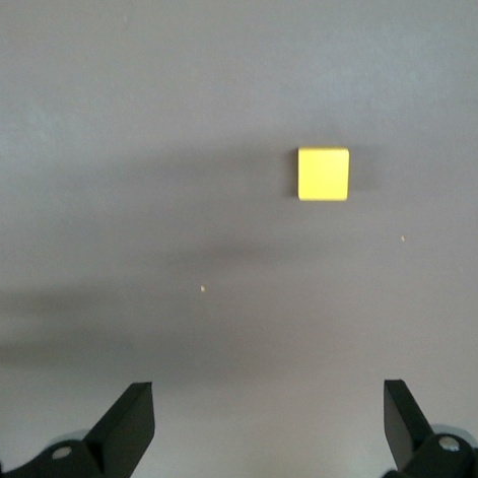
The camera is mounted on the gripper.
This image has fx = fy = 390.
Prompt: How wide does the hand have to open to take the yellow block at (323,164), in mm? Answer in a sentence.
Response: The true width of the yellow block at (323,164) is 49 millimetres.

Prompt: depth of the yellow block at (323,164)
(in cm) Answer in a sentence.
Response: The yellow block at (323,164) appears at a camera distance of 38.3 centimetres.

